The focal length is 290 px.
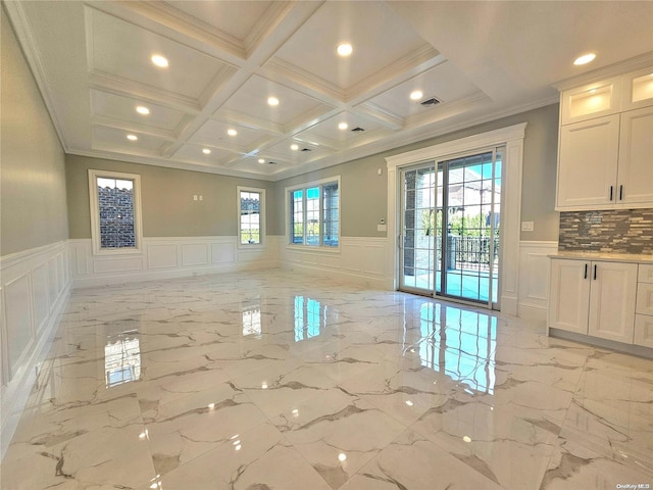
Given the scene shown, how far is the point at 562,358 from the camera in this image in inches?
99.0

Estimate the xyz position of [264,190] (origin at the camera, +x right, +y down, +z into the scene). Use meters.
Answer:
(-1.80, -1.59, 8.33)

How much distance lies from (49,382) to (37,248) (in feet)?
4.23

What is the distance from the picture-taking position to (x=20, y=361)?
2082 millimetres

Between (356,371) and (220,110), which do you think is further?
(220,110)

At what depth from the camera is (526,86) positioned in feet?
10.1

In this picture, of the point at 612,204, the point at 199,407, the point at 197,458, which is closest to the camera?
the point at 197,458

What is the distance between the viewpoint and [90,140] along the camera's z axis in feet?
16.3

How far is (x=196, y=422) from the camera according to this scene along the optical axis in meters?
1.69

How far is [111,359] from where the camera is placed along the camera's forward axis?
2512 millimetres

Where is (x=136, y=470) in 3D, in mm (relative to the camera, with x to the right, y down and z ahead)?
(-903, 1068, 1355)

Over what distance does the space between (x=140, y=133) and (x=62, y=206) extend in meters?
1.81

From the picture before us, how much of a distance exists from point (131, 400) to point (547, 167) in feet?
15.4

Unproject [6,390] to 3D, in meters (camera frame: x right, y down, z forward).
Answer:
(-1.94, 0.88, 1.73)

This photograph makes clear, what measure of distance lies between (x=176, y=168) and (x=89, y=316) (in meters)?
4.12

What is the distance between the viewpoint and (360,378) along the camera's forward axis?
2.19 m

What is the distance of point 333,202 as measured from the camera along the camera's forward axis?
6738 millimetres

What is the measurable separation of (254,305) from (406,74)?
355cm

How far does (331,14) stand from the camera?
7.56 feet

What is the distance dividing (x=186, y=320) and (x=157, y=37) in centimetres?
300

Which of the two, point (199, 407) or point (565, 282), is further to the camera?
point (565, 282)

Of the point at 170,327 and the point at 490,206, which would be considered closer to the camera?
the point at 170,327

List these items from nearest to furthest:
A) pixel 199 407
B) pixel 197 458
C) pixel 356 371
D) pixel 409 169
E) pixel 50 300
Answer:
pixel 197 458
pixel 199 407
pixel 356 371
pixel 50 300
pixel 409 169
